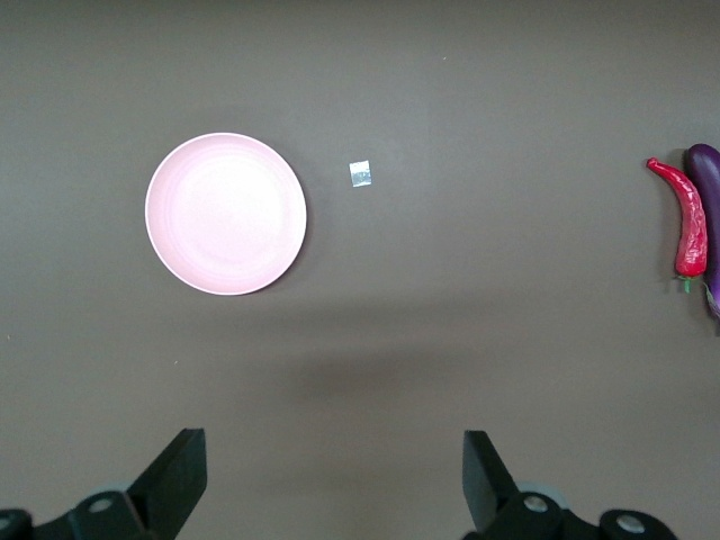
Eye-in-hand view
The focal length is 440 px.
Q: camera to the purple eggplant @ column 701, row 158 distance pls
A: Roughly 21.0 inches
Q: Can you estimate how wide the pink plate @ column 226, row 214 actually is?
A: Roughly 7.7 inches
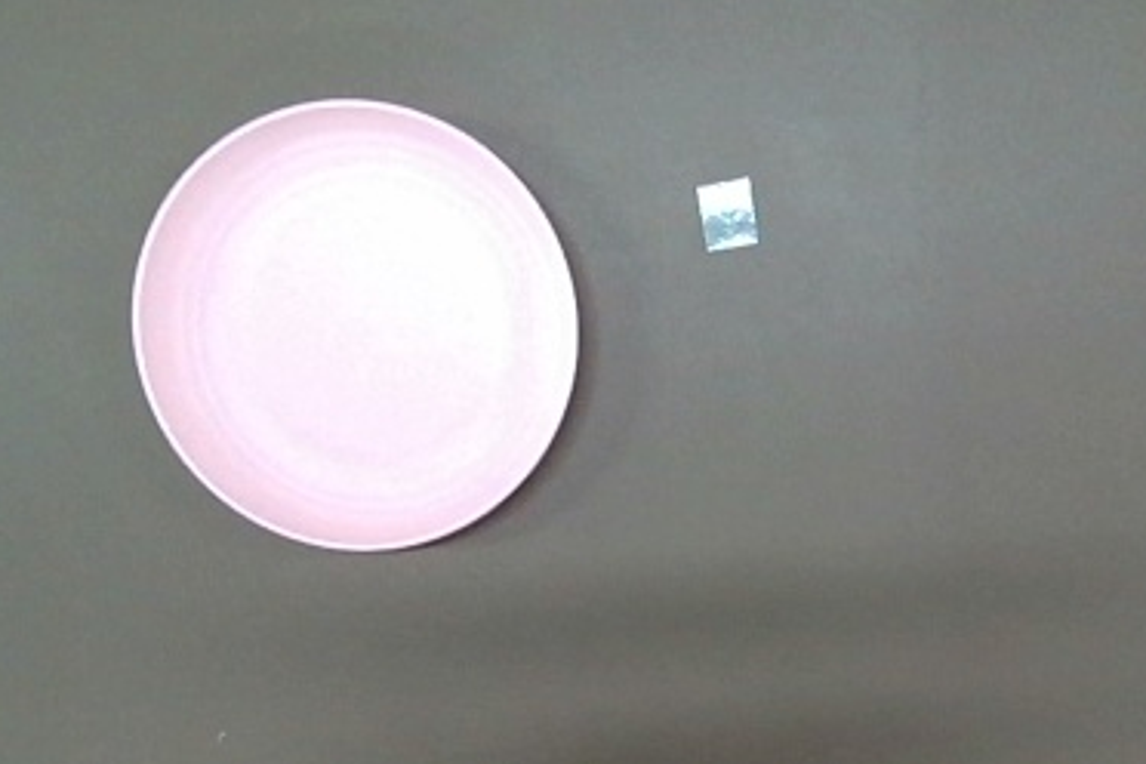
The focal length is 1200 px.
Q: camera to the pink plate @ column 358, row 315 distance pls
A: Roughly 21.5 inches
